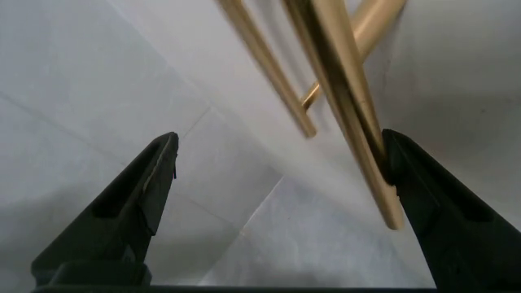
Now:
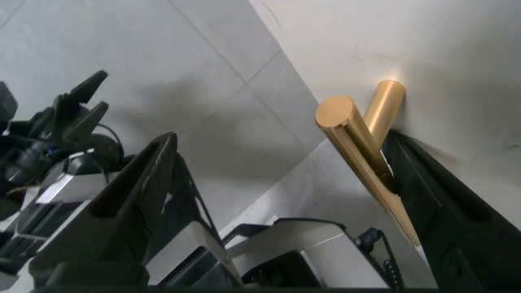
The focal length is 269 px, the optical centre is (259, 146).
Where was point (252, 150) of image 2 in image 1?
[172, 246]
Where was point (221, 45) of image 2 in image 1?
[105, 147]
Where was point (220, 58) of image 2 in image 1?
[107, 160]
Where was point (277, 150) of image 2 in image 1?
[201, 238]
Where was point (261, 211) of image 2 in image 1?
out of view
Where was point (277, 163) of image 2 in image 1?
[204, 251]
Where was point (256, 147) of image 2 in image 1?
[176, 242]
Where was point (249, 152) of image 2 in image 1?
[168, 249]
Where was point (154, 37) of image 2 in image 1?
out of view
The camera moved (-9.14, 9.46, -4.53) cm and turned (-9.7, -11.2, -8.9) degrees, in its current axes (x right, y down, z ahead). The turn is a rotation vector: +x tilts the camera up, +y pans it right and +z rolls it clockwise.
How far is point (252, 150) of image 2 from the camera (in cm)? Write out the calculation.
In image 1: (172, 246)
Lens distortion: small
Without the rotation = (172, 246) rotated by (9.7, 11.2, 8.9) degrees = (220, 184)
Disparity in y = 184 − 150 = 34 px
Pixels from centre = 184 − 146 = 38 px
Depth = (focal length × move down − pixels from centre × move ahead) ÷ disparity = (269 × 9.46 − 38 × (-4.53)) ÷ 34 = (2544.74 − (-172.14)) ÷ 34 = 2716.88 ÷ 34 = 79.9 cm
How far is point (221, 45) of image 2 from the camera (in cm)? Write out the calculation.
In image 1: (105, 147)
Lens distortion: small
Without the rotation = (105, 147) rotated by (9.7, 11.2, 8.9) degrees = (171, 84)
Disparity in x = 171 − 221 = -50 px
Pixels from centre = 171 − 259 = -88 px
Depth = (focal length × move right − pixels from centre × move ahead) ÷ disparity = (269 × (-9.14) − (-88) × (-4.53)) ÷ (-50) = (-2458.66 − 398.64) ÷ (-50) = -2857.3 ÷ (-50) = 57.1 cm
